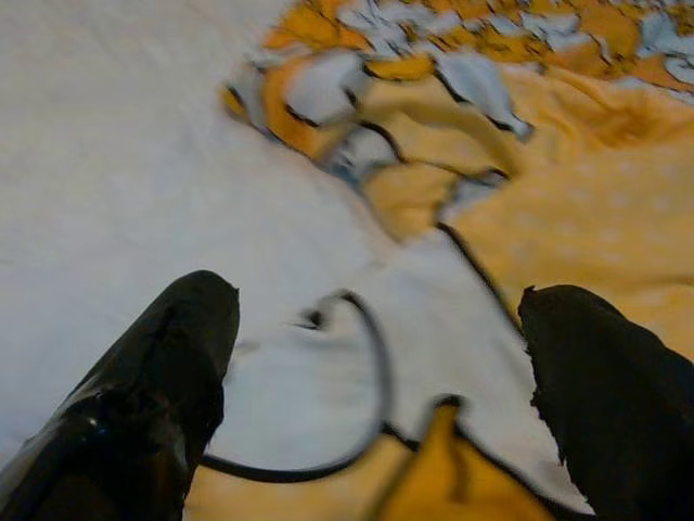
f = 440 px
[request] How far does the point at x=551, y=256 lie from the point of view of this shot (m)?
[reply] 0.257
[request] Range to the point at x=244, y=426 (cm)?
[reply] 21.7
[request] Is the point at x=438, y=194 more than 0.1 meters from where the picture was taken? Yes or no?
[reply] yes
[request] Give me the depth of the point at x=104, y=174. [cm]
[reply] 38.1
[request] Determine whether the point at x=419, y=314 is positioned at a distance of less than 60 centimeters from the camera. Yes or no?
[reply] yes
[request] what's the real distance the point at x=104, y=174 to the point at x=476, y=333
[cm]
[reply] 33.4
